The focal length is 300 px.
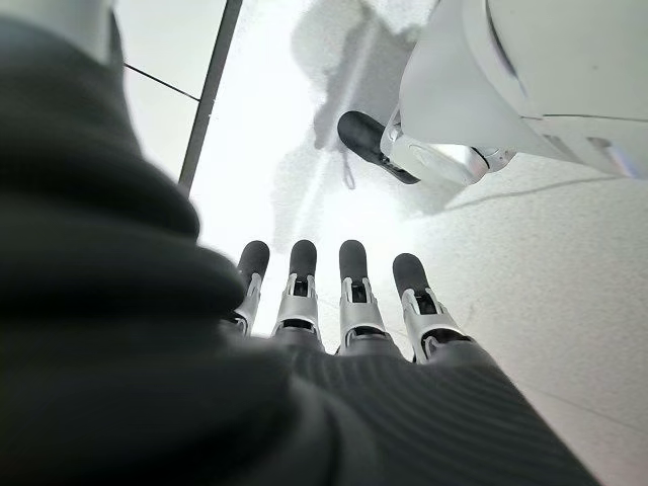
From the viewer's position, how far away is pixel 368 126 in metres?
0.508

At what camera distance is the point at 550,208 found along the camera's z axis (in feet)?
1.694

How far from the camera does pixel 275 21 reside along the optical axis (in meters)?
0.538

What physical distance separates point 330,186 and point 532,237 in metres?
0.366

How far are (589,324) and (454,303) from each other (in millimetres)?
236

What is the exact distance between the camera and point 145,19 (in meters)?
0.380

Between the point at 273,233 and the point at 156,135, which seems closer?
the point at 156,135

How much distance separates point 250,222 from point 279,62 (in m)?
0.301

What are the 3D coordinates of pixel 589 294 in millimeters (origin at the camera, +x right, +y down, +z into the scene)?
(519, 86, 531)

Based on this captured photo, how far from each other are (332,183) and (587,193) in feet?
1.409

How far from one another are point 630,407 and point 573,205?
0.419 metres

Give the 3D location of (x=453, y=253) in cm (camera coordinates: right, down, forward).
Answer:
(28.7, 1.4, 55.9)

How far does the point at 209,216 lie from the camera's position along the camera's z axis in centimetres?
63.3

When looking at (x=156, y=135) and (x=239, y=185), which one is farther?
(x=239, y=185)

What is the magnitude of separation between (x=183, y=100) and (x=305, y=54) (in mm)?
233

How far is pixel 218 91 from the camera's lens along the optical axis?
0.576m

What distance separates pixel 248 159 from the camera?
1.950 feet

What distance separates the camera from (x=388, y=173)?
553mm

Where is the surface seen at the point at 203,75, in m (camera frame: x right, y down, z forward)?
(-0.153, -0.274, 0.485)

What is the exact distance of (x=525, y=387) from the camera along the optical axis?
0.581m
